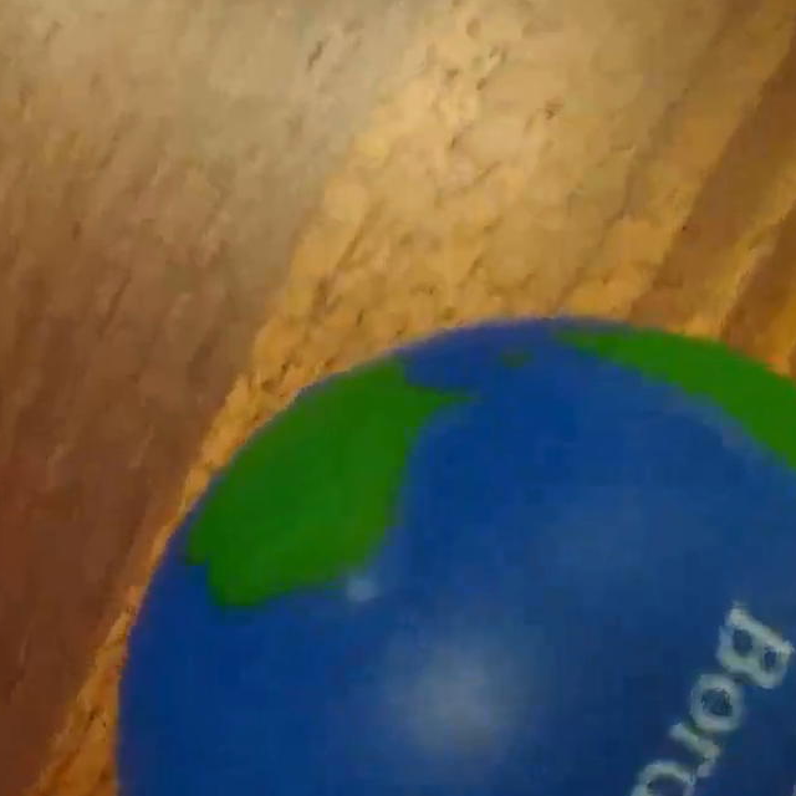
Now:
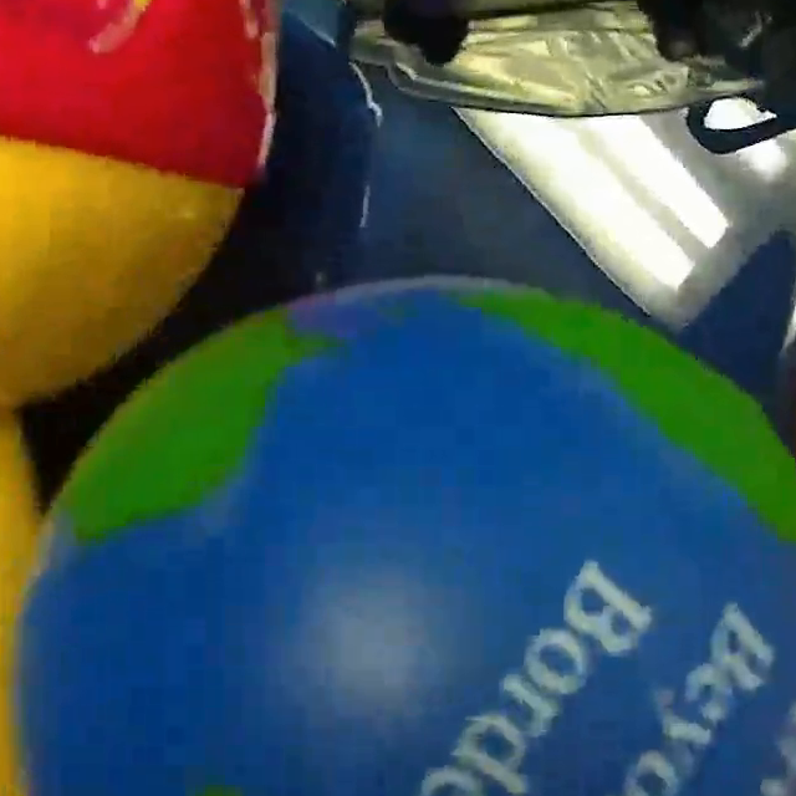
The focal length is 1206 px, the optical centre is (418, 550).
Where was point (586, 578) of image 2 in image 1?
moved
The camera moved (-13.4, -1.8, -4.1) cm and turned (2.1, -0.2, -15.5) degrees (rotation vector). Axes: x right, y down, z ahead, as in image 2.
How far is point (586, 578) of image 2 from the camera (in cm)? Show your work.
In image 1: it moved, so can't triangulate
Depth ≈ 7.3 cm
